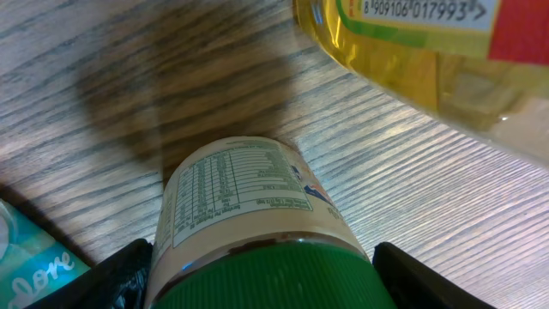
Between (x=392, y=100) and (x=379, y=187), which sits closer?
(x=392, y=100)

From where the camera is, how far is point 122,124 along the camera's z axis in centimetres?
10.3

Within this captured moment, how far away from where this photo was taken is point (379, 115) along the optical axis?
0.418ft

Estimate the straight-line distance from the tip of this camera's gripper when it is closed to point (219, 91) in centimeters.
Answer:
6.3

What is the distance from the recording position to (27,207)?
0.358ft

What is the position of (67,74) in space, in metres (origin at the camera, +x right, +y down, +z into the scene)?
(-0.068, -0.026, 0.091)

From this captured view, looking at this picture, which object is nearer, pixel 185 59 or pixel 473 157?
pixel 185 59

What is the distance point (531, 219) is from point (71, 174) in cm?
28.4

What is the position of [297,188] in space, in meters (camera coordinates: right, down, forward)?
(0.008, 0.011, 0.087)

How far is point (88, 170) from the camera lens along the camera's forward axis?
0.108 metres

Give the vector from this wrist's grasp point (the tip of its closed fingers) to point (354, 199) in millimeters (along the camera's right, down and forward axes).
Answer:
(45, -10, 54)

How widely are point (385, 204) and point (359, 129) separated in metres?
0.054

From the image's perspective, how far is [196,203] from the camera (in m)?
0.082

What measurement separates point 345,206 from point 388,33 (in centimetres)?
11.0

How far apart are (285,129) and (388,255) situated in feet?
0.204

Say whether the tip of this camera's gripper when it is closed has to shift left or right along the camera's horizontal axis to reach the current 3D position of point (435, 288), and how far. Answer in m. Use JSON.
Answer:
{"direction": "right", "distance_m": 0.038}

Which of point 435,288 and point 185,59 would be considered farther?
point 185,59

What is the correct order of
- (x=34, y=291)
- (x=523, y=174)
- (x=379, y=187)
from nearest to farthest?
(x=34, y=291) < (x=379, y=187) < (x=523, y=174)

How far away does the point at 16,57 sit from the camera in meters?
0.086

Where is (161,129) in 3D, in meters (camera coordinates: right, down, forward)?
(-0.043, -0.009, 0.107)

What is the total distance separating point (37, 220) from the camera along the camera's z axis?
113 mm

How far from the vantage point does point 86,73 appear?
0.092 m

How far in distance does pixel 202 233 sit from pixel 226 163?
0.030 meters

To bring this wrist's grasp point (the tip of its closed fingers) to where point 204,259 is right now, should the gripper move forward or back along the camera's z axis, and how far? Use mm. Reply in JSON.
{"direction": "back", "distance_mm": 30}

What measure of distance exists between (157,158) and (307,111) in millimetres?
65

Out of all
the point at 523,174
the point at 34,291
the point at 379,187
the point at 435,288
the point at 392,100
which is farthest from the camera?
the point at 523,174

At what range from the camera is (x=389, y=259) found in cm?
8.3
